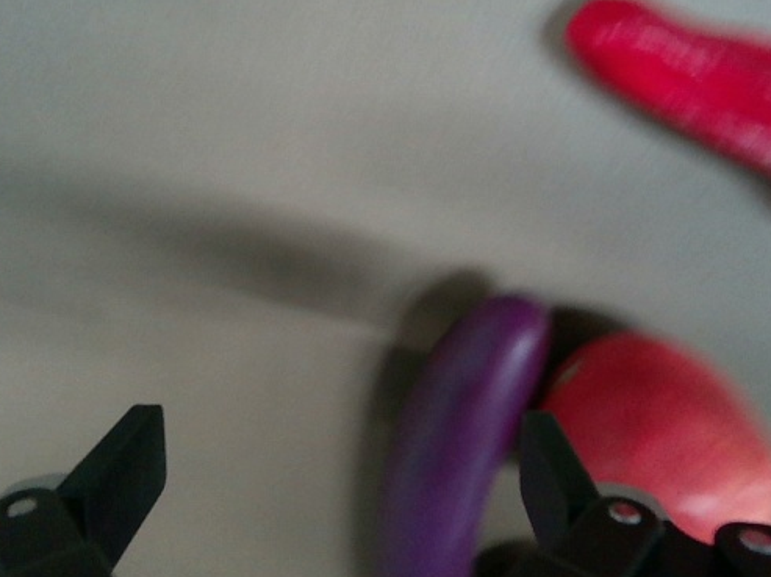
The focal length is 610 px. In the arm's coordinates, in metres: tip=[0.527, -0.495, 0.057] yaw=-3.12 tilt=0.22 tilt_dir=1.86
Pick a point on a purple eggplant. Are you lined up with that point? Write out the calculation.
Purple eggplant: at (460, 437)
Where the gripper would land: (343, 338)
Gap right in the image ~ 0.038 m
Gap up in the image ~ -0.018 m
Image right, in the arm's axes = (cos(yaw), sin(yaw)) = (cos(-3.12), sin(-3.12)) = (-1.000, -0.022)
Image up, in the arm's axes = (-sin(yaw), cos(yaw)) = (0.022, -1.000)
Move = gap right * image right + gap up * image up = 0.038 * (-1.000, -0.022) + (-0.018) * (0.022, -1.000) = (-0.038, 0.017) m
Goal = tip + move = (0.527, -0.495) + (-0.038, 0.017) = (0.489, -0.478) m
Length of the move = sqrt((-0.038)**2 + 0.017**2) = 0.042 m
Lined up (within 0.02 m)? 0.042 >= 0.02, so no
